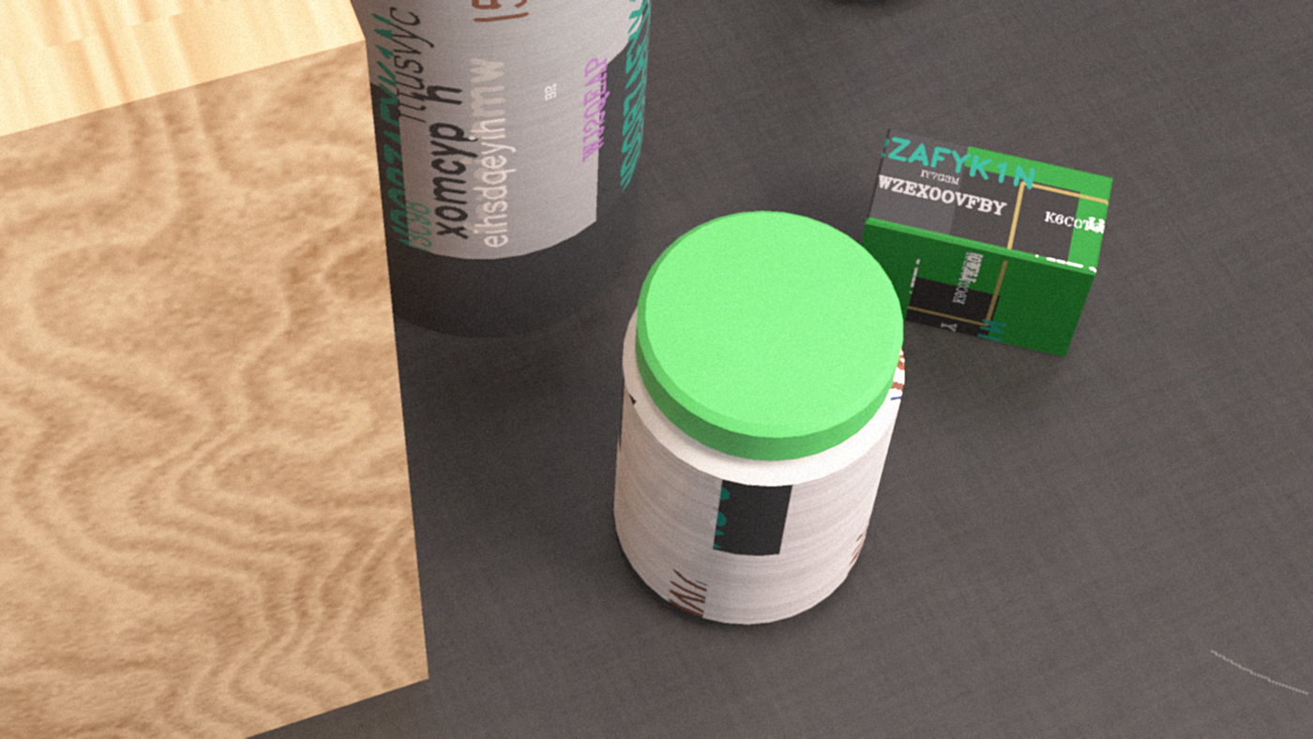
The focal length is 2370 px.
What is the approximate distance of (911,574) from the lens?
2.066 feet

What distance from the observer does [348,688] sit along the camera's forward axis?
59.6 centimetres

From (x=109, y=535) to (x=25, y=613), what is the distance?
0.101 ft

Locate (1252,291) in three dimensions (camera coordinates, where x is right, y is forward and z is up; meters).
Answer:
(0.171, 0.681, 0.022)

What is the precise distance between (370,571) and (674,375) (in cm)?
8.4

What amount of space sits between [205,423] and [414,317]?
0.196m

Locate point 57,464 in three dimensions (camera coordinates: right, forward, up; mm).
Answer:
(-116, 460, -18)

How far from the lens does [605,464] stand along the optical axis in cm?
64.3

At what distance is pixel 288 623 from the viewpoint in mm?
553

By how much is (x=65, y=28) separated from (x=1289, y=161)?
0.428 meters

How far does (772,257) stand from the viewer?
558mm

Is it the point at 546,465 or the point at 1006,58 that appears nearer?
the point at 546,465

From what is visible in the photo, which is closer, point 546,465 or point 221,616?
point 221,616

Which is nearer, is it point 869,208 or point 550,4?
point 550,4

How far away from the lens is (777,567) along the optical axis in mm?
587

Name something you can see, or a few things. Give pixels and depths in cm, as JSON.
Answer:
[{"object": "box", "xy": [986, 239], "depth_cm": 63.4}]

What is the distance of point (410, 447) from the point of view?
2.110ft

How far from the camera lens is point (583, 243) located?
0.640 metres
